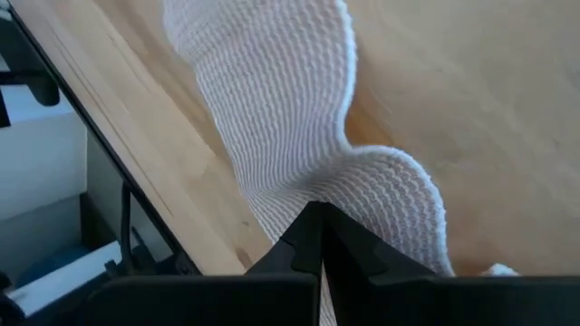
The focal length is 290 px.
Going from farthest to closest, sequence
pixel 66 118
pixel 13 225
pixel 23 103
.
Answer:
pixel 13 225 > pixel 66 118 > pixel 23 103

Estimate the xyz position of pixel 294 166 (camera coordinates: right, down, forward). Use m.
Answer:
(0.001, 0.001, 0.104)

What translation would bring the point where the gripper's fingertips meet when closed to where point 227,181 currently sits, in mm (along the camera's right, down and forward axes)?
(-43, -10, 37)

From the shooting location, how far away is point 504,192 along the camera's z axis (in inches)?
2.89

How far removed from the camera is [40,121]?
2120mm

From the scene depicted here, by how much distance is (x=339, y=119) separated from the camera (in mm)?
89

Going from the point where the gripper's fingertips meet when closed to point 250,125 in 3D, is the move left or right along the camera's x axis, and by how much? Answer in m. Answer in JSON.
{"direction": "left", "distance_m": 0.027}

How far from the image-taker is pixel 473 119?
0.072 metres

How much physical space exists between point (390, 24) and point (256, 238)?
0.362 feet

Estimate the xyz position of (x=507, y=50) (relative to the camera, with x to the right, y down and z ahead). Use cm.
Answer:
(4.7, -2.5, 6.4)

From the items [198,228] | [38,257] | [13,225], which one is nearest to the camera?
[198,228]

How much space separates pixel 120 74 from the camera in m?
0.178

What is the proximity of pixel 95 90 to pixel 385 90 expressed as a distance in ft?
0.696

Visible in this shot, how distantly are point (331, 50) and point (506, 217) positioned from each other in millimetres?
65

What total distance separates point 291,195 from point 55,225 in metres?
3.769

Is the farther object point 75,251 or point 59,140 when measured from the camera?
point 75,251

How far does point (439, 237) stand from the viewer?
8.2cm

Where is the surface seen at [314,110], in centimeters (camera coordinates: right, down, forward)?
(0.7, -1.7, 9.3)

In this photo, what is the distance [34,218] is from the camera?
8.849ft

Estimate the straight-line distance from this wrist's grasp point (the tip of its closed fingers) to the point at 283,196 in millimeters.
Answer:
17

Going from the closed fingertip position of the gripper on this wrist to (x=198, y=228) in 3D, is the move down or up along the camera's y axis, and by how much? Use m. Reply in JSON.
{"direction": "down", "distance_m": 0.021}

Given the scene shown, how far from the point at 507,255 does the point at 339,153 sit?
0.053m

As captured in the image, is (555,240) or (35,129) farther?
(35,129)

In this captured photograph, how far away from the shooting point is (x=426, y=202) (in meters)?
0.081

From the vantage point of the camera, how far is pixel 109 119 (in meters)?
0.211

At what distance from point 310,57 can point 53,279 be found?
11.775 feet

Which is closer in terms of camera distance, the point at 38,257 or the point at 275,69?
the point at 275,69
